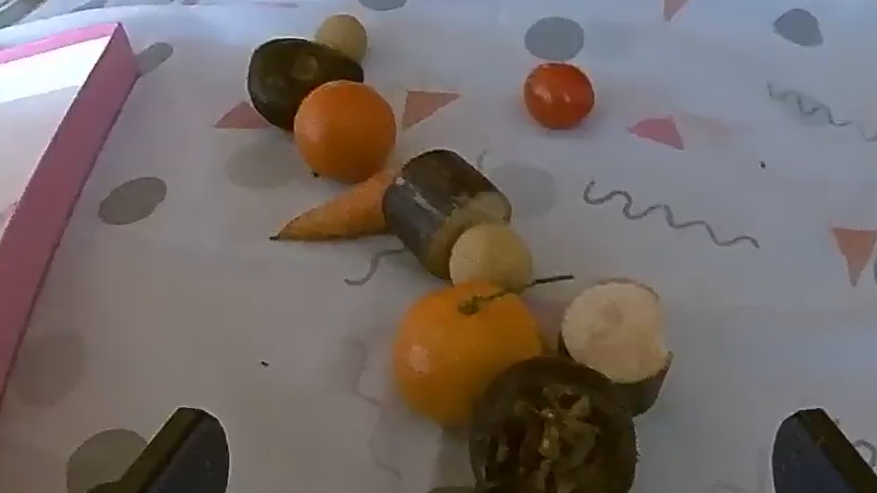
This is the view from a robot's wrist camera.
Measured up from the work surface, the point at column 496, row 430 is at 29 mm.
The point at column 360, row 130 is 22 mm above the work surface.
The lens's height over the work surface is 170 mm.
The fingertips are 54 mm off the work surface.
